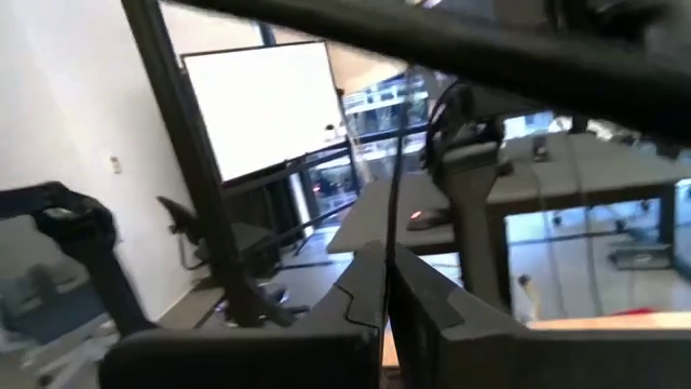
Query: What's the camera's distance to pixel x=229, y=239?
Result: 0.53m
Query: how far between pixel x=44, y=367 and pixel x=279, y=296
Result: 1.45m
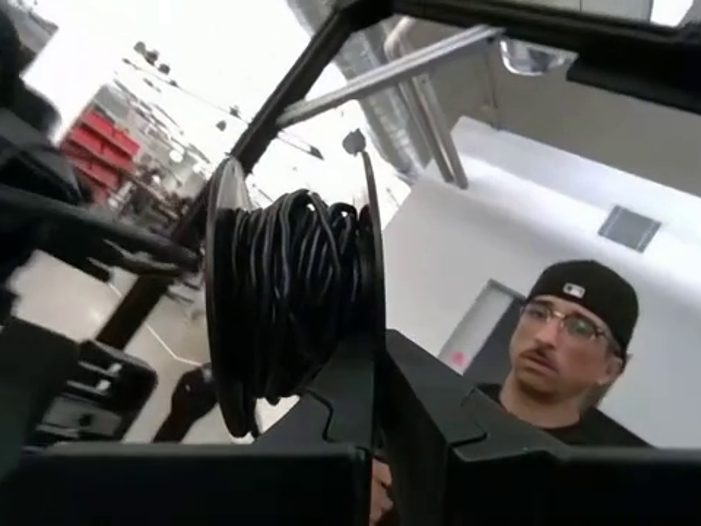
Query: What's the camera's distance to pixel x=657, y=155?
Result: 2.96m
Query: how far between pixel x=132, y=162 and pixel x=215, y=241
Result: 4.85m
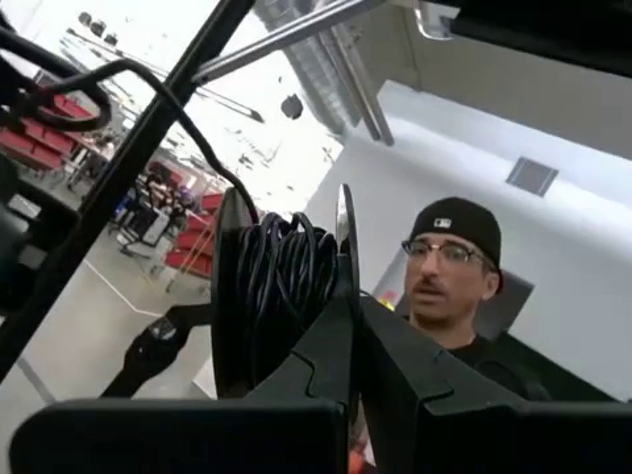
Query: What's the camera's distance to pixel x=287, y=375?
Result: 0.06m
Query: how far between pixel x=287, y=375 and pixel x=566, y=381
Result: 3.21m
